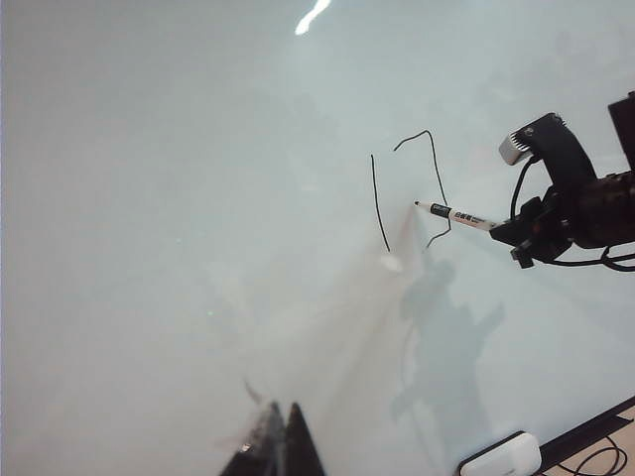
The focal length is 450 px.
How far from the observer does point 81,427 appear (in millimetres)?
531

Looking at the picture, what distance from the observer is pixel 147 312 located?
1.746 ft

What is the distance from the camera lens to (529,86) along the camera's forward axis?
626 millimetres

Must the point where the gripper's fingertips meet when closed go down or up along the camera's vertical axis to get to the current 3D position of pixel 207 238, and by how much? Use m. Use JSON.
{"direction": "up", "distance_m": 0.039}

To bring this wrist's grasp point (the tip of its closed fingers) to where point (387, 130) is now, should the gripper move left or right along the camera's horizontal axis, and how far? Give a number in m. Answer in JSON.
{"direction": "right", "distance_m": 0.088}

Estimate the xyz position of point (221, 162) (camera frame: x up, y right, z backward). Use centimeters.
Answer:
(9.1, -12.3, -53.2)

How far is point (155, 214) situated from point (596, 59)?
2.110ft

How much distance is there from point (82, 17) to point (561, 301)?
73.1 cm

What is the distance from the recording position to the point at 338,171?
0.570 metres

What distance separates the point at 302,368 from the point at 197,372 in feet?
0.433

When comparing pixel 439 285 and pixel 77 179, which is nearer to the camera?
pixel 77 179

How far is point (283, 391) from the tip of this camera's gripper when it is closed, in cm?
52.5

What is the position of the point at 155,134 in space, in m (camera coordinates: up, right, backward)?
(0.118, -0.192, -0.509)

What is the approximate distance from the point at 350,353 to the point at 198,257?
239 mm

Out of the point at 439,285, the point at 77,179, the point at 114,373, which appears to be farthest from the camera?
the point at 439,285

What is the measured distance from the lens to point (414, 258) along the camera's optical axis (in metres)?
0.616

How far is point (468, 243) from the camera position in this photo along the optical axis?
0.635 metres

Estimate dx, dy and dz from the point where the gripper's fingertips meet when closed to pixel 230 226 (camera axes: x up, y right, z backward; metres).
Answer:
(0.053, -0.106, -0.450)

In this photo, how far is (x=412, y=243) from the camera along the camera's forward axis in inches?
24.09

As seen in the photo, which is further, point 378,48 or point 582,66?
point 582,66

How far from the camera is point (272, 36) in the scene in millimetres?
528

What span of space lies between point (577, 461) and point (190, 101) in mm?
1648

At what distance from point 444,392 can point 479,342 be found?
8.8 cm

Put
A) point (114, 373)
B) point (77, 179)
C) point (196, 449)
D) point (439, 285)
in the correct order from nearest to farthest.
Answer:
point (77, 179) < point (114, 373) < point (196, 449) < point (439, 285)

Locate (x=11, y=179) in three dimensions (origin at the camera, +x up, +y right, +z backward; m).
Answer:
(0.063, -0.332, -0.477)

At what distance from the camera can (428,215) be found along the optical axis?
61.3 cm

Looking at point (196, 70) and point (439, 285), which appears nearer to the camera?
point (196, 70)
